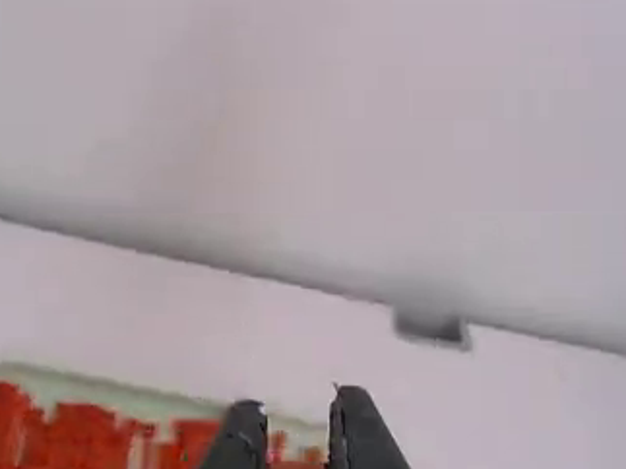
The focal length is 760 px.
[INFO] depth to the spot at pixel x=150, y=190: 57 centimeters
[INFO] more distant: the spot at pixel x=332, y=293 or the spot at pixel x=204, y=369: the spot at pixel x=332, y=293
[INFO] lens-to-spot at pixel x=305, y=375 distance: 55 centimeters
